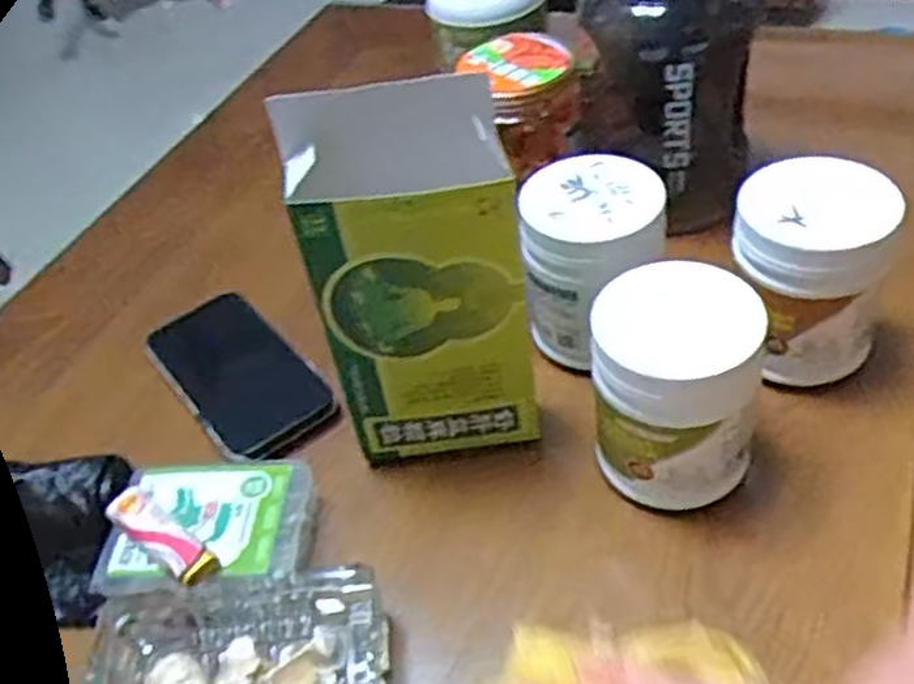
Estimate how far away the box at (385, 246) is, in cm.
53.1
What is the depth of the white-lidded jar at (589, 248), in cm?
58.4
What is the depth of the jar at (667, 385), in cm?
49.9
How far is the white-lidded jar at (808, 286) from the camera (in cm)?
54.8
